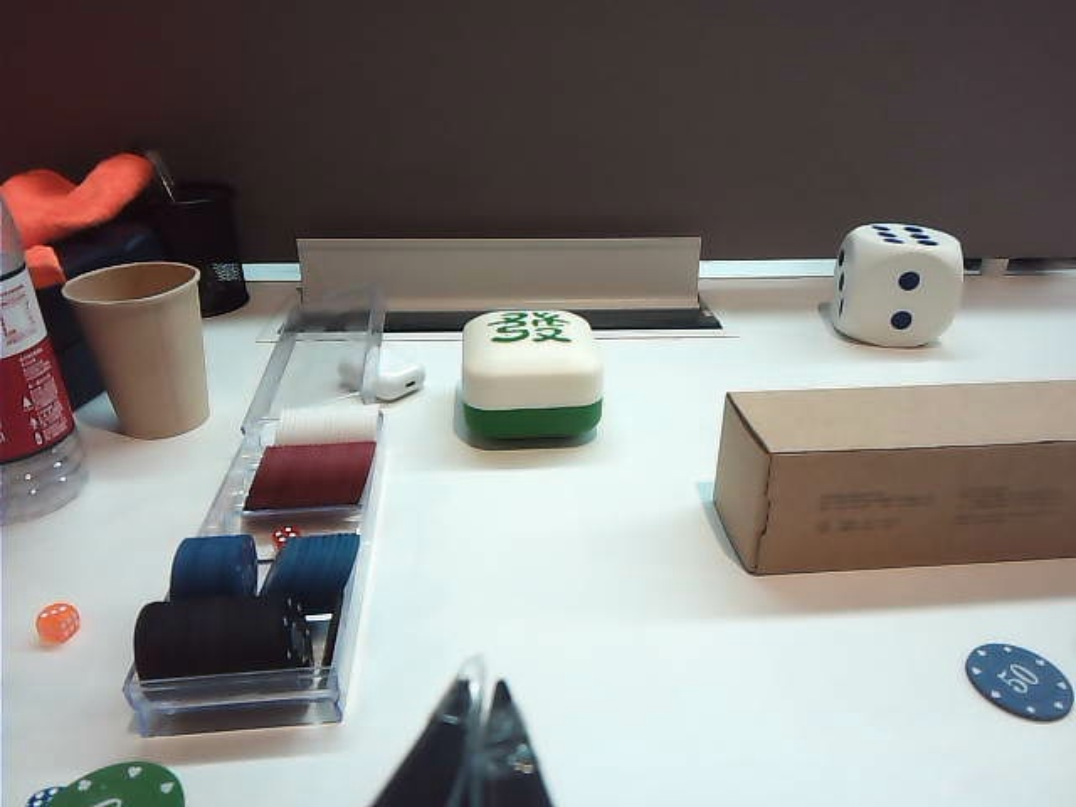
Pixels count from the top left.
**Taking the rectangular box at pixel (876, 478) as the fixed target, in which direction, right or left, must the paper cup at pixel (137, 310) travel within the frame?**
Right.

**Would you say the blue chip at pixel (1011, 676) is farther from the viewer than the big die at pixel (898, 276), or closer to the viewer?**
Closer.

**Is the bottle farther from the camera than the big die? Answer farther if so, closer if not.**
Closer.

